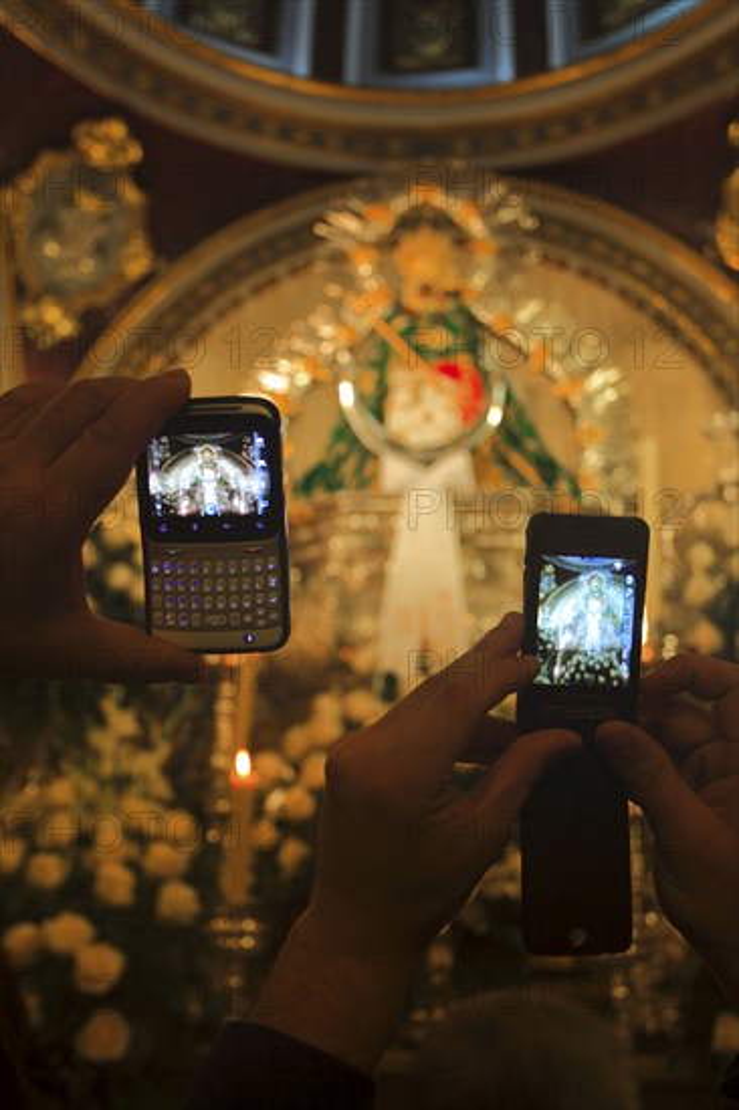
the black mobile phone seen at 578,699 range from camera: 73 cm
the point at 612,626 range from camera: 74 cm
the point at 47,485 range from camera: 65 cm
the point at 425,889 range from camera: 62 cm
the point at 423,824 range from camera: 62 cm
